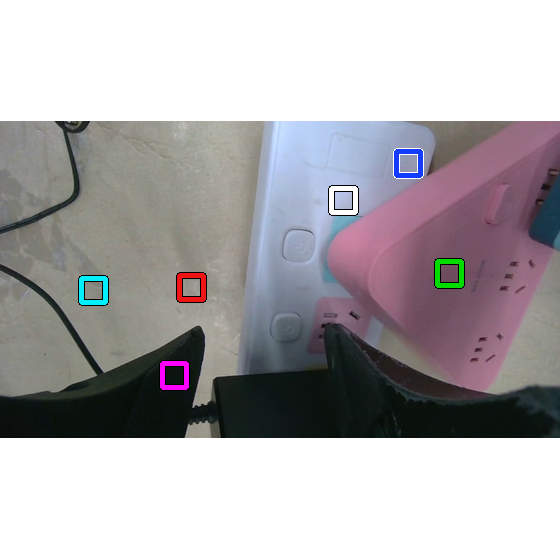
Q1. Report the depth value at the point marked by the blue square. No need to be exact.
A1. Its depth is about 12 cm.

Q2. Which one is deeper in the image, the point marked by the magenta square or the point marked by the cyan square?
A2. It would be the point marked by the cyan square.

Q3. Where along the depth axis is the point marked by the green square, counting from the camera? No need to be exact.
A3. It's roughly 12 cm from the lens.

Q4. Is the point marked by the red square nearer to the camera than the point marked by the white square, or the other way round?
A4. The point marked by the white square.

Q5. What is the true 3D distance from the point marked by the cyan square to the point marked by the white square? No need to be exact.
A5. It comes to 18 cm.

